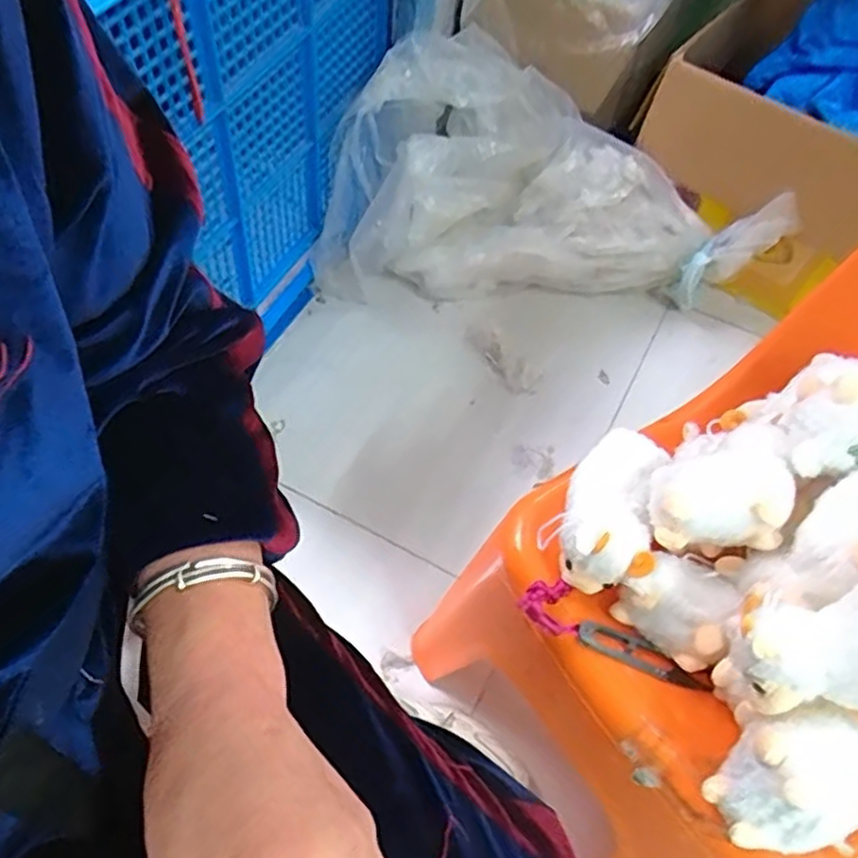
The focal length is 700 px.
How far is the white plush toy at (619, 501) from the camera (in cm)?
51.2
